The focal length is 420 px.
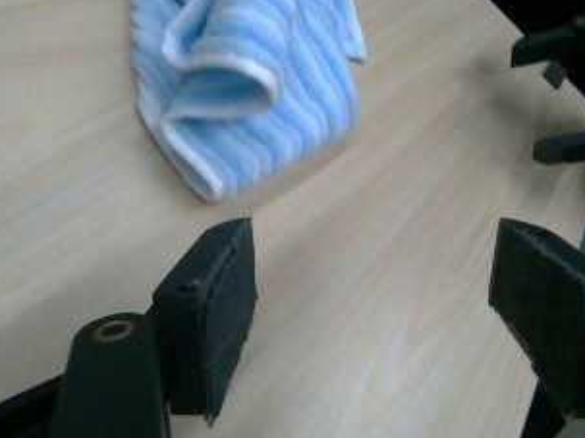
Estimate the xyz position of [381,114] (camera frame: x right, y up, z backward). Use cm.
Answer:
(5.4, 6.3, -24.9)

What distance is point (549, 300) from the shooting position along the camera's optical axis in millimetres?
75

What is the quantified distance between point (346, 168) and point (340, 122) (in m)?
0.027

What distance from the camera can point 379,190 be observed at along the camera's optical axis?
0.219m

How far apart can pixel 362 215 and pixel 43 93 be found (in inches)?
5.62

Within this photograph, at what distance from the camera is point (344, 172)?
0.215 metres

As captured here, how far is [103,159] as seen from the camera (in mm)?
170

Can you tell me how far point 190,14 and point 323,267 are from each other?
4.51 inches

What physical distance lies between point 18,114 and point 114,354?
0.456 feet

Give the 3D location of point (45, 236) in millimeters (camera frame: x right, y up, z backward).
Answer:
(-82, -6, -150)

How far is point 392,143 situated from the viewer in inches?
9.49

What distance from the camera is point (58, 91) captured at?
176mm

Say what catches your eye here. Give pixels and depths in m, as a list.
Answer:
- cloth (244, 82): 0.154 m

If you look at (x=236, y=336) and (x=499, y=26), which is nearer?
(x=236, y=336)

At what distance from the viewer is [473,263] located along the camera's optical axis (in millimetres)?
223

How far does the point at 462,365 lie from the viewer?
0.190 metres

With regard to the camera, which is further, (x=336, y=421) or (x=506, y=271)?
(x=336, y=421)

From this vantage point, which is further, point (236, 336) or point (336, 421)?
point (336, 421)
